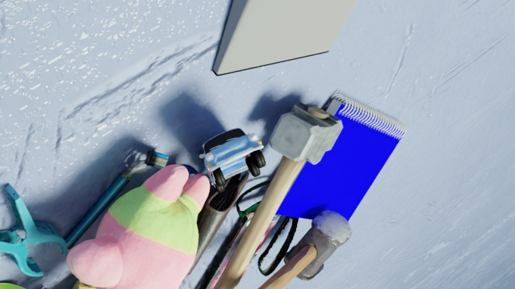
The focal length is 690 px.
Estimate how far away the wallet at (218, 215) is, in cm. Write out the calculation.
Edge pixels: (249, 176), (190, 271)
Real span ≈ 13.2 cm
Span in the image = √((249 − 190)² + (271 − 176)²) = 112 px
Depth = focal length × real span / span in the image = 690 × 13.2 / 112 = 81.3 cm
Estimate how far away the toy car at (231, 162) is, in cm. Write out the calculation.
Edge pixels: (205, 169), (262, 143)
Real span ≈ 6.4 cm
Span in the image = √((262 − 205)² + (169 − 143)²) = 63 px
Depth = focal length × real span / span in the image = 690 × 6.4 / 63 = 70.1 cm
